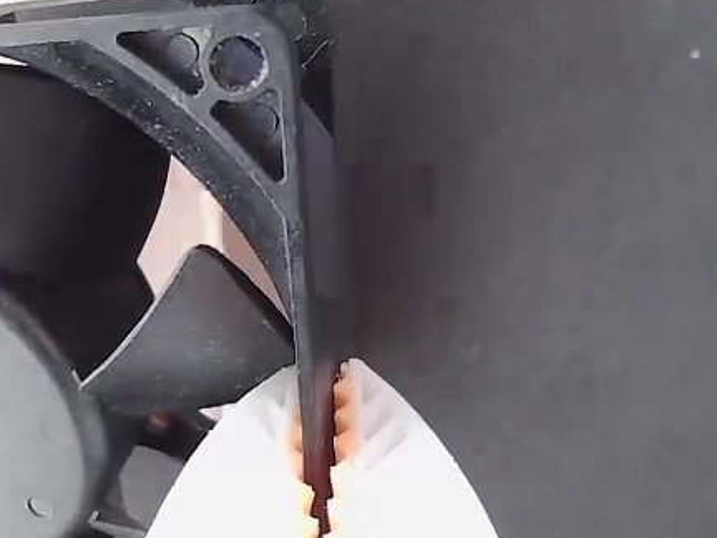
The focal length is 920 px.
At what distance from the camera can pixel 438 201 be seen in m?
0.39

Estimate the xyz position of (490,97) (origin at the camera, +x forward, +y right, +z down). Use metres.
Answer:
(0.372, 0.055, -0.071)

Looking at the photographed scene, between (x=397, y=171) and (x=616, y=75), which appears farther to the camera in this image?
(x=397, y=171)

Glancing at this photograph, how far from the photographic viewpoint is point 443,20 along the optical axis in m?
0.38

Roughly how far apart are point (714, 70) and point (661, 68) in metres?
0.02

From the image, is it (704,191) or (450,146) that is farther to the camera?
(450,146)

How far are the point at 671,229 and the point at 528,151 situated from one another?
0.07m

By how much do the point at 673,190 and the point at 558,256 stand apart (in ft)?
0.18

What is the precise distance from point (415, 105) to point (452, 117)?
17 mm

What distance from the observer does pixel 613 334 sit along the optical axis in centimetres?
36.6

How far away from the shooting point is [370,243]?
1.302ft

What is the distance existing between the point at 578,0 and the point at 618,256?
107 millimetres

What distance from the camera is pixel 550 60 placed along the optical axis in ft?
1.19

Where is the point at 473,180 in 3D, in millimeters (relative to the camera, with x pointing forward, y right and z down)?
(379, 48, -37)

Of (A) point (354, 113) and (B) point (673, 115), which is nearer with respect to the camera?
(B) point (673, 115)

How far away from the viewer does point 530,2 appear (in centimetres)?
36.2

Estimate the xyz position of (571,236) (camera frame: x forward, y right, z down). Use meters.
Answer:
(0.368, 0.088, -0.013)

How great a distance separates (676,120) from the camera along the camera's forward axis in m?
0.35

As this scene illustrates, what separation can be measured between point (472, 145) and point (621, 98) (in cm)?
6.7

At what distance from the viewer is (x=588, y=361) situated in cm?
37.1

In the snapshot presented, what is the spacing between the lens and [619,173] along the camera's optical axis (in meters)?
0.36
